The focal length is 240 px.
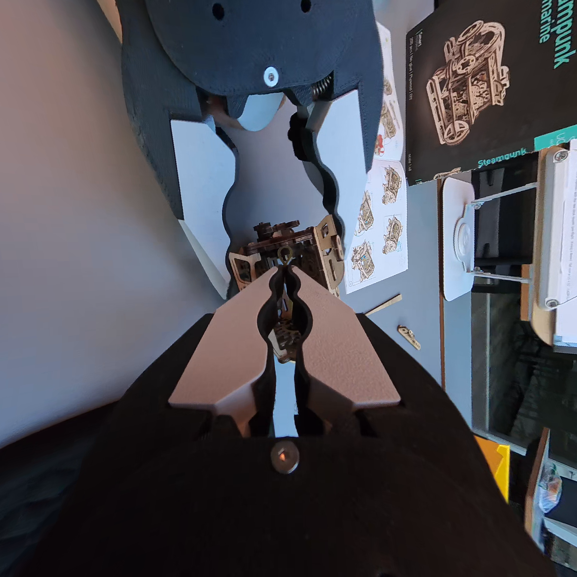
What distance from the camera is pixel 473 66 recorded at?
0.272 metres

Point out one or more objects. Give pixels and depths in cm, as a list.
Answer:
- instruction sheet [384,224]: 31.1 cm
- black box [487,87]: 26.5 cm

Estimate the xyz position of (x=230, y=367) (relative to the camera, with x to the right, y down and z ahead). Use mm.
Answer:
(-18, 24, 74)

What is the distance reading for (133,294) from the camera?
0.150 metres

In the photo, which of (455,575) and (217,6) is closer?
(455,575)

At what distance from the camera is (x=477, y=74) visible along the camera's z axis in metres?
0.270

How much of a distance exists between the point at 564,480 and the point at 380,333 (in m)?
3.190

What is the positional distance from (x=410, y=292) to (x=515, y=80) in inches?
10.03

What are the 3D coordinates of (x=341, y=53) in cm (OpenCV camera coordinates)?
(2.1, -9.2, 9.5)

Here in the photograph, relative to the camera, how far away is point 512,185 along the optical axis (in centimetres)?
110.1

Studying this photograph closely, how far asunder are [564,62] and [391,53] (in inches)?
6.84

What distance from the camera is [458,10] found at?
278mm

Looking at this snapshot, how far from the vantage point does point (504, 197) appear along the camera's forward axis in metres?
1.102

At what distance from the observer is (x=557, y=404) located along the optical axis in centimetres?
357.9

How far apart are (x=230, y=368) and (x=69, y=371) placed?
121 millimetres

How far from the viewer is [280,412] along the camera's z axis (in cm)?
22.8

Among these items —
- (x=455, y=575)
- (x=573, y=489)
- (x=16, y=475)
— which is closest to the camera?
(x=455, y=575)

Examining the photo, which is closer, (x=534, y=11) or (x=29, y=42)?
(x=29, y=42)
